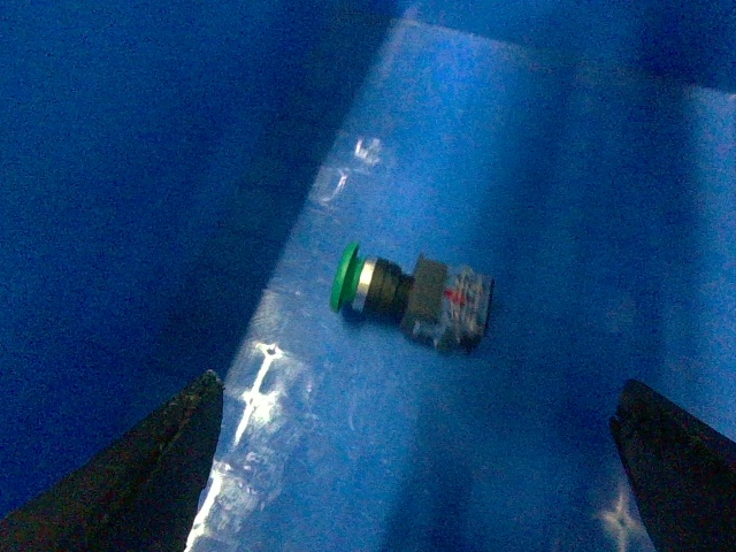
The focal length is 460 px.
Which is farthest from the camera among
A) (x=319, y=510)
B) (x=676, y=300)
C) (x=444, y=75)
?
(x=444, y=75)

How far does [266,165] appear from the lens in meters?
0.297

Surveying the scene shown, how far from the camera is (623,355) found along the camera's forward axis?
0.245m

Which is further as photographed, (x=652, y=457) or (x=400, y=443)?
(x=400, y=443)

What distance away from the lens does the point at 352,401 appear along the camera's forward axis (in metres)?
0.227

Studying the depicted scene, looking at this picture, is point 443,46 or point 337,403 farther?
point 443,46

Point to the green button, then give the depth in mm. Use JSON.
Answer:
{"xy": [408, 293], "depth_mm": 231}

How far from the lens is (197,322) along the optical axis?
9.63 inches

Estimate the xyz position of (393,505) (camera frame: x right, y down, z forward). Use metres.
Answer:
(0.009, 0.102, 0.212)

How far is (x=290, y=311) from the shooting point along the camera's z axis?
0.251 metres

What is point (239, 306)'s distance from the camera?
0.823 feet

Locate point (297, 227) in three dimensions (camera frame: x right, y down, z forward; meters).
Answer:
(-0.046, -0.035, 0.275)

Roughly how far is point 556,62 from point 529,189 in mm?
113

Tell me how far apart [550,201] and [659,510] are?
23.4 centimetres

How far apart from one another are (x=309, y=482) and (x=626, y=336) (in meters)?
0.181

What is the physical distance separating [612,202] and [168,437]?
0.293 metres

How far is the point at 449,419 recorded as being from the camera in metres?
0.224

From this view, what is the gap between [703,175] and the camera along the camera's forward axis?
0.293 m
